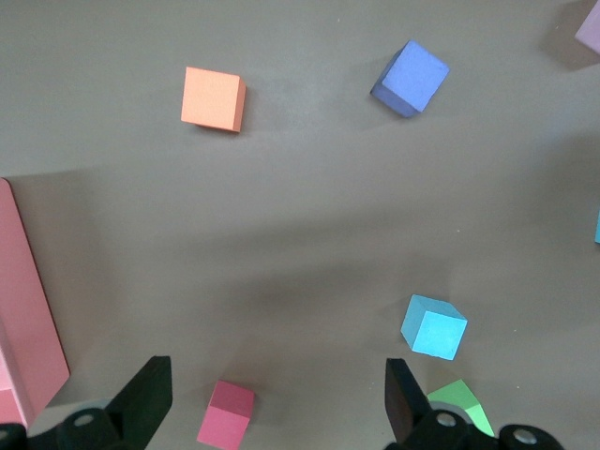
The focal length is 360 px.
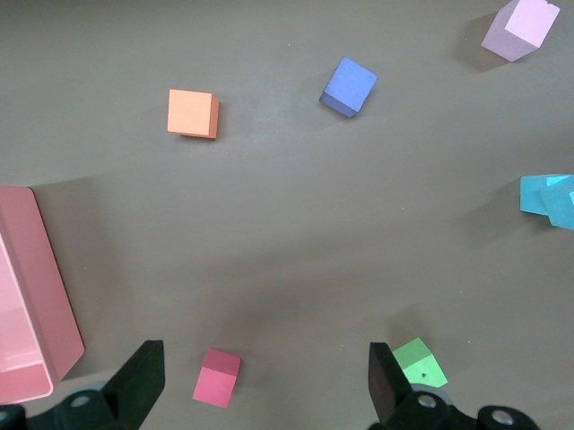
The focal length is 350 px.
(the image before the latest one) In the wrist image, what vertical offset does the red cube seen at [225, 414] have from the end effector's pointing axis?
The red cube seen at [225, 414] is 22 centimetres down.
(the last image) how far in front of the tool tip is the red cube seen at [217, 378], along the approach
Roughly 37 centimetres.
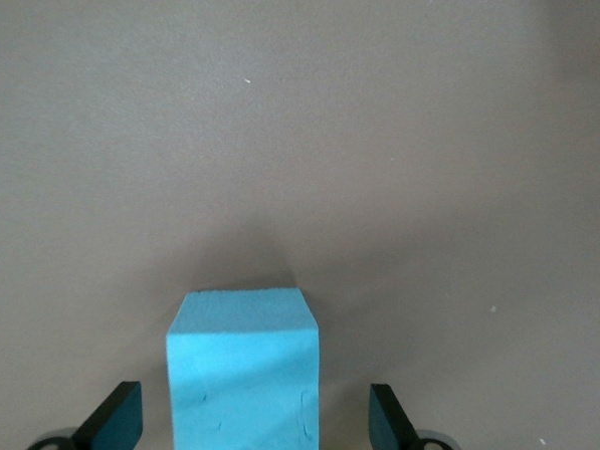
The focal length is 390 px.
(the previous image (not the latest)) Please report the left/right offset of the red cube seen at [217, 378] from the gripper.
Should be 11 centimetres to the left.
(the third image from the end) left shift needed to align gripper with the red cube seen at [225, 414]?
Yes
